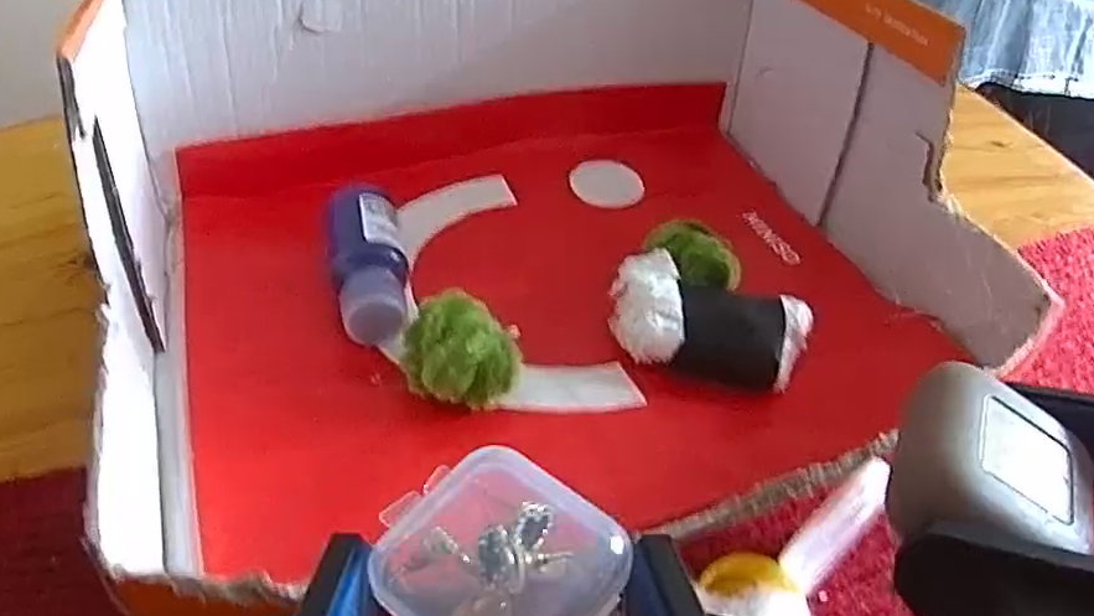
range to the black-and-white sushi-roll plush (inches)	9.0
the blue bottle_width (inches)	1.0
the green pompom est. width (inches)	1.4
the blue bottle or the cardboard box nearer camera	blue bottle
